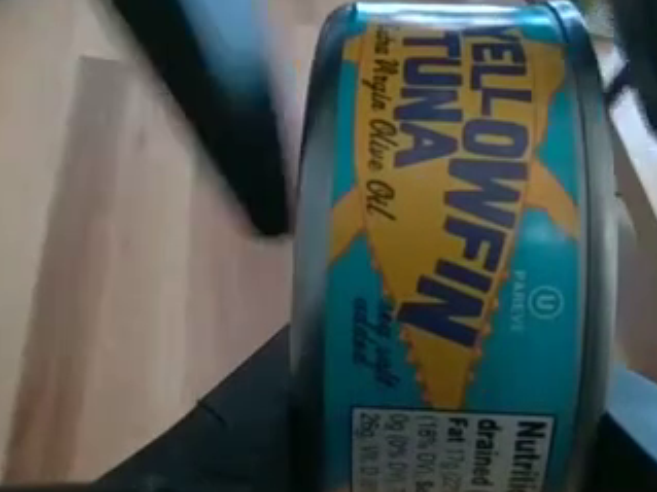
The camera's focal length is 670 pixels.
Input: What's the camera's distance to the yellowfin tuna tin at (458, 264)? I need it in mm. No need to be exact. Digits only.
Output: 71
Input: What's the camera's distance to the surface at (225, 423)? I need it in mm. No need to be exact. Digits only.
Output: 72
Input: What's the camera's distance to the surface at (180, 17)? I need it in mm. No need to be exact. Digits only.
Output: 78
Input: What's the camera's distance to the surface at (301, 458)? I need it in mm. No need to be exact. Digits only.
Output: 79
